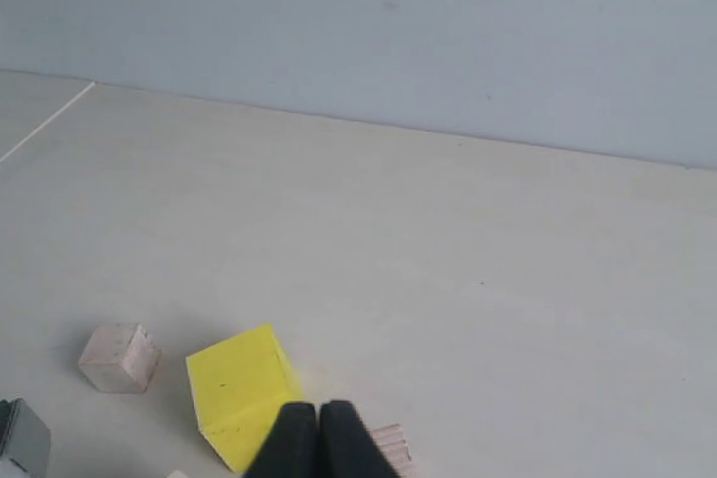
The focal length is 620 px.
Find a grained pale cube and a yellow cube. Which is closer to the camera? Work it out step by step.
Grained pale cube: pixel (122, 355), depth ≈ 47.2 cm
Yellow cube: pixel (242, 375), depth ≈ 39.4 cm
Comparison: 39.4 < 47.2
Closer to the camera: yellow cube
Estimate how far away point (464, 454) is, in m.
0.39
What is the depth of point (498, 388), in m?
0.41
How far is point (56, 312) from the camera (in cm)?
59.4
